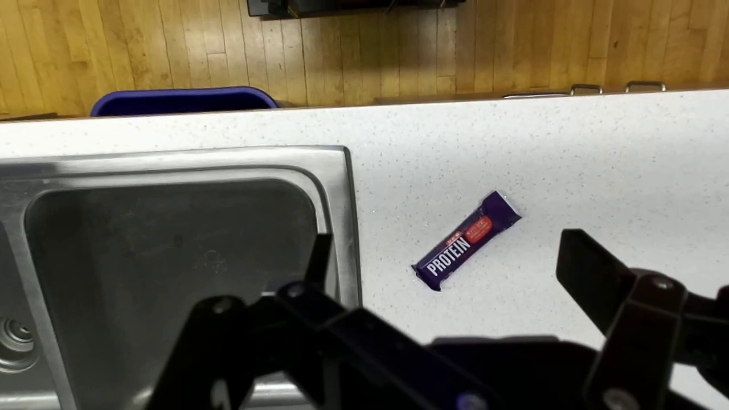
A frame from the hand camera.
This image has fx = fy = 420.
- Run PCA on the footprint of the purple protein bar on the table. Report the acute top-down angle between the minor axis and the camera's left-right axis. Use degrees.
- Approx. 44 degrees.
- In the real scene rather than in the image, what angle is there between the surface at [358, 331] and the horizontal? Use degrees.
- Approx. 89 degrees.
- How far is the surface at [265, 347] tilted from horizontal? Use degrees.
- Approx. 21 degrees.
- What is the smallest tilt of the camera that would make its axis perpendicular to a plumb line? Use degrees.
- Approx. 73 degrees.
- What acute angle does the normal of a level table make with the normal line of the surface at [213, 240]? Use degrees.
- Approx. 2 degrees.
